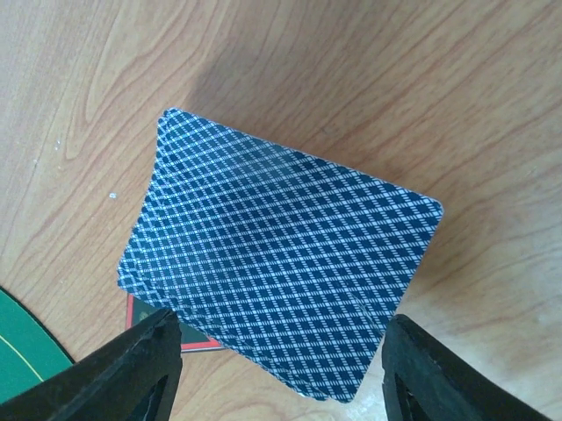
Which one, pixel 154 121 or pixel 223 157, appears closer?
pixel 223 157

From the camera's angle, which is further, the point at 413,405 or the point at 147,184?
the point at 147,184

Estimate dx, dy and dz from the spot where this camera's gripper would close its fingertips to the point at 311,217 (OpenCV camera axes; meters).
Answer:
(0.007, -0.030, 0.000)

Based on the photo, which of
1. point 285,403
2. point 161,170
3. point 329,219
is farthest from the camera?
point 285,403

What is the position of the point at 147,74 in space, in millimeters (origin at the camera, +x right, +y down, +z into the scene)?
(-58, -58, 148)

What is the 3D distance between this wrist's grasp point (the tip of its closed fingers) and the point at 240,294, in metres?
0.018

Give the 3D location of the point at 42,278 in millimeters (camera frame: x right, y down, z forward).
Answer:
(-146, 43, 208)

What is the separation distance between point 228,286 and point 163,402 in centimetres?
3.5

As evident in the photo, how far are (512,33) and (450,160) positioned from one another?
0.035 metres

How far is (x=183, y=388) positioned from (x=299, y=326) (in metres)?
0.102

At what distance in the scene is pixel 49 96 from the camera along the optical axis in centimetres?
17.9

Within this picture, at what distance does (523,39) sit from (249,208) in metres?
0.086

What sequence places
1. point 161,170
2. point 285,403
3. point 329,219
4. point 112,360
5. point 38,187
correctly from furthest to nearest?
1. point 38,187
2. point 285,403
3. point 161,170
4. point 329,219
5. point 112,360

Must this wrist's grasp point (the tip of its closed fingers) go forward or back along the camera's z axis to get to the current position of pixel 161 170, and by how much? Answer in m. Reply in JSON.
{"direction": "forward", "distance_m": 0.023}

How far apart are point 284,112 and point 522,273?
0.089 meters

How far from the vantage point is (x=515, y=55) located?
0.295ft

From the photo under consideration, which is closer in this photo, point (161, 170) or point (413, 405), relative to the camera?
point (413, 405)

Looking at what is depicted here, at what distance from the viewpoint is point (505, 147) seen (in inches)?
3.70

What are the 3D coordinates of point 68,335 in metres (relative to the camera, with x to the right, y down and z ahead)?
(-0.128, 0.076, 0.204)

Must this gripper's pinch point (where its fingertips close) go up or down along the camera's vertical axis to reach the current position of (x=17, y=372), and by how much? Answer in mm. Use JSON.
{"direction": "down", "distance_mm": 80}

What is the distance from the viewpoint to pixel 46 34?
173 millimetres

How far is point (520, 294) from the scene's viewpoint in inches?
3.84

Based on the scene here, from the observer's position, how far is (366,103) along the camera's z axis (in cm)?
10.9

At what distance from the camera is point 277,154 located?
0.100 metres

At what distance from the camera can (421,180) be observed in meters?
0.105

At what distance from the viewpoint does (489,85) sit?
0.093m
